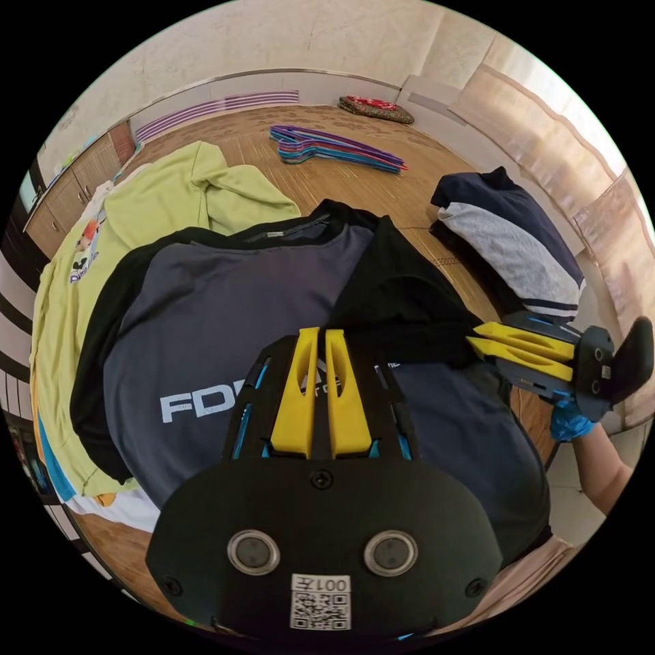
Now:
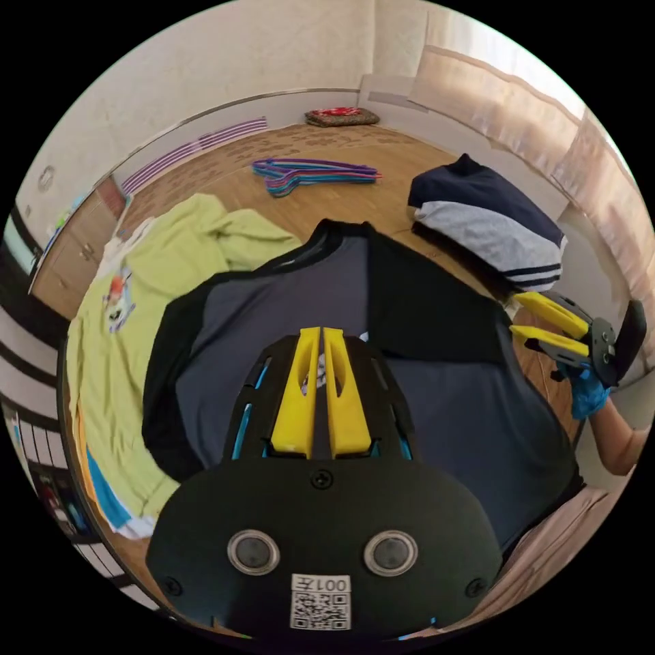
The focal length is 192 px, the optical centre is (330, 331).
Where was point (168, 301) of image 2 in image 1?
[124, 253]
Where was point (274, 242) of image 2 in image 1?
[269, 206]
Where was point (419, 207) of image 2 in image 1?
[445, 206]
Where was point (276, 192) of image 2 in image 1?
[288, 158]
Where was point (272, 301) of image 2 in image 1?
[246, 273]
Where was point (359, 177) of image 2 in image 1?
[383, 163]
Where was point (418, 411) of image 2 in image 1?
hidden
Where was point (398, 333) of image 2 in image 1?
[397, 345]
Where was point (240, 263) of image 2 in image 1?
[220, 223]
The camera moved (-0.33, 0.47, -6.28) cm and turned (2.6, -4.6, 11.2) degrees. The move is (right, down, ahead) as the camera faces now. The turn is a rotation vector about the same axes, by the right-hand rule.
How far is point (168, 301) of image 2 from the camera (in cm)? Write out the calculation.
Same point in image 1: (124, 253)
Lens distortion: too large to triangulate
Depth by eye ~ 23.1 cm
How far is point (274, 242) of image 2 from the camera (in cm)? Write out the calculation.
Same point in image 1: (269, 206)
Lens distortion: too large to triangulate
Depth by eye ~ 34.1 cm
